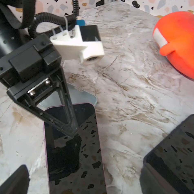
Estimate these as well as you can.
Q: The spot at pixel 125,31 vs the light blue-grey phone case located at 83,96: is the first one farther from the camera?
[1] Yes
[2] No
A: 1
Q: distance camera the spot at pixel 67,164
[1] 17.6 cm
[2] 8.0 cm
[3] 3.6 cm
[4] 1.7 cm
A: 1
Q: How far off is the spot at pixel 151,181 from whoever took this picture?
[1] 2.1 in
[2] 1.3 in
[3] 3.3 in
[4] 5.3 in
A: 3
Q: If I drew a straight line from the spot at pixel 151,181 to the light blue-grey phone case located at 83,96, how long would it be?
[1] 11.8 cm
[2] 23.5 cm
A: 2
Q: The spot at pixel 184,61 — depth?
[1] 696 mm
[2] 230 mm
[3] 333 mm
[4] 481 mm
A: 3
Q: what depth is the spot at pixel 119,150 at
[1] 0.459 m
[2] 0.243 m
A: 2
